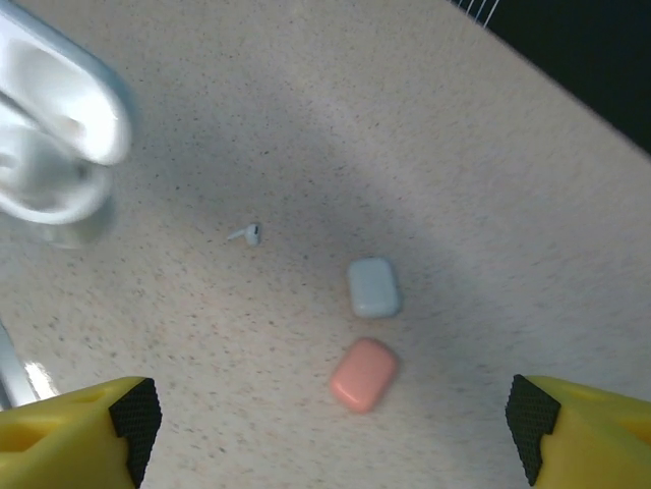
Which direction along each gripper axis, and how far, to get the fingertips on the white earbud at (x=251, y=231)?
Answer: 76 millimetres left, 86 millimetres down and 289 millimetres forward
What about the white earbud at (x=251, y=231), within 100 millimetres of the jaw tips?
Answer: No
